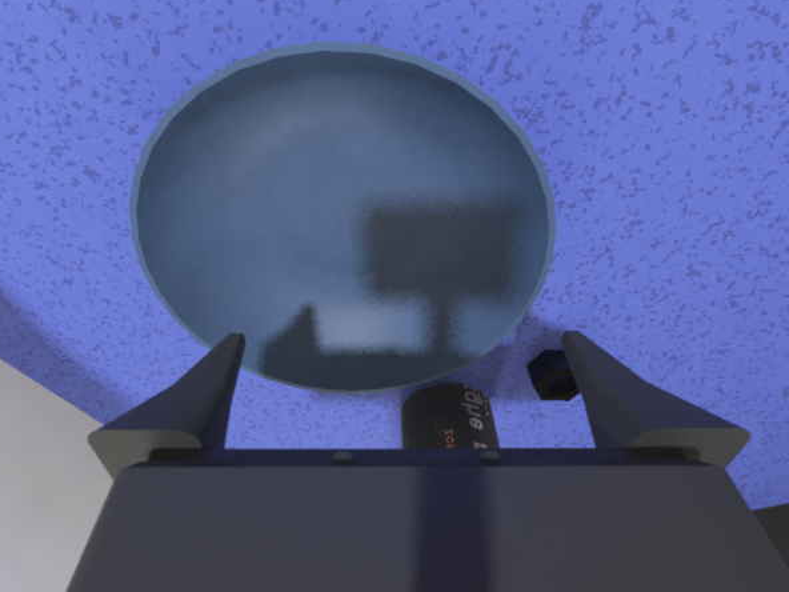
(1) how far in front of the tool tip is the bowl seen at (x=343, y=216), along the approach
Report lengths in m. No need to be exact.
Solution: 0.10 meters
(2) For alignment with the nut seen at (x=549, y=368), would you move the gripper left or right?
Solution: Right
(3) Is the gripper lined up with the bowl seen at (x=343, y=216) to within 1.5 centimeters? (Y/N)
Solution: N
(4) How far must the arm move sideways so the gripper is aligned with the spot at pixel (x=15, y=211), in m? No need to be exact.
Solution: 0.20 meters to the left
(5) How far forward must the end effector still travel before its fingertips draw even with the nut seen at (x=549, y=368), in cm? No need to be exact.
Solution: 9 centimeters
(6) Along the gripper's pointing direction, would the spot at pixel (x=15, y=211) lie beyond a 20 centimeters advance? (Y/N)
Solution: N
